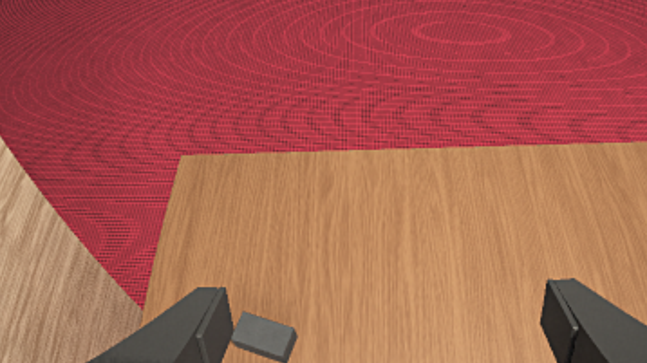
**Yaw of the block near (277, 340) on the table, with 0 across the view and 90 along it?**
20 degrees.

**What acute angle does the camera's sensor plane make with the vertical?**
52 degrees.

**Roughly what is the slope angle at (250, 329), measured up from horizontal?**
0 degrees.

